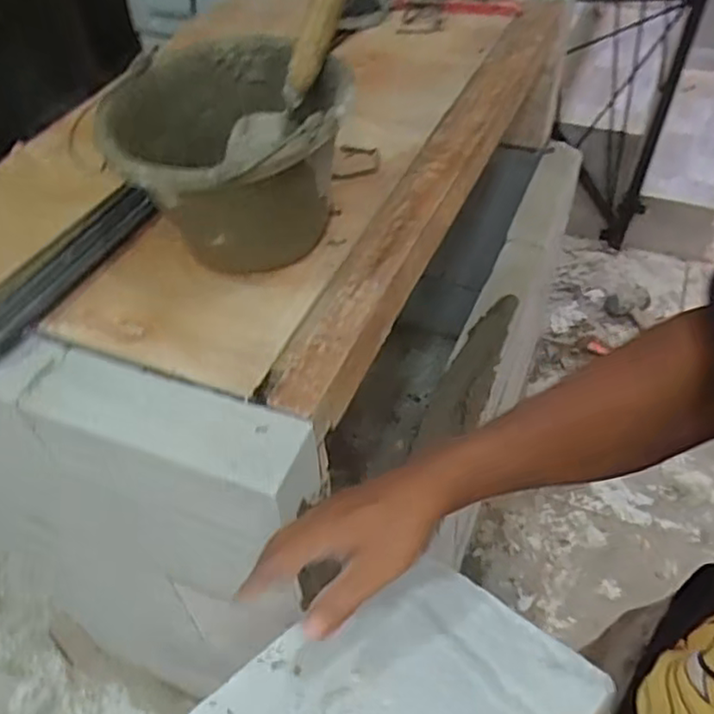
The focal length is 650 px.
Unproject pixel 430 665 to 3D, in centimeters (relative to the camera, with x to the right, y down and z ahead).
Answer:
(5.2, 21.8, 46.1)

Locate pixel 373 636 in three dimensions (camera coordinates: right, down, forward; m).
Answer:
(0.013, 0.210, 0.489)

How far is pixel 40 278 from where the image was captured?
635 mm

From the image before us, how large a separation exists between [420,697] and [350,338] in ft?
0.998

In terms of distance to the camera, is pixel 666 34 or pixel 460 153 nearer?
pixel 460 153

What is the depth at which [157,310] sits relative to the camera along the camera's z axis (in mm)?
640

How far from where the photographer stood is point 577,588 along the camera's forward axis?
1.398 metres

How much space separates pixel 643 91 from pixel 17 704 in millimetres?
2071

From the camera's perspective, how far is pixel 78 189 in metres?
0.798

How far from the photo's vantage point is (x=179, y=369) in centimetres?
59.2

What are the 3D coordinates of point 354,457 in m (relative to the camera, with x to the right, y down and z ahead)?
(-0.005, 0.252, 1.635)

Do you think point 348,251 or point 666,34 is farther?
point 666,34

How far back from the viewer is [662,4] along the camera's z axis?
5.196ft

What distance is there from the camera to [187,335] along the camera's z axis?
614 millimetres

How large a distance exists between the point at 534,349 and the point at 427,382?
12.86 inches

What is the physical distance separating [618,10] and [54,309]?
160.0 cm

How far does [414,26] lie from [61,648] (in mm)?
1322

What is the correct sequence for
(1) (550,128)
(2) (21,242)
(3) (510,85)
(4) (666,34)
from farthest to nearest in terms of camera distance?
(4) (666,34), (1) (550,128), (3) (510,85), (2) (21,242)

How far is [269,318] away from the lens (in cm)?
61.6

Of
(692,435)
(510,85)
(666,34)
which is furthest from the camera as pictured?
(666,34)

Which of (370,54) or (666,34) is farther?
(666,34)

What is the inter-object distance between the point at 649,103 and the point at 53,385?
1803mm

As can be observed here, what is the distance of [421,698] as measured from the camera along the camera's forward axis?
1.455ft
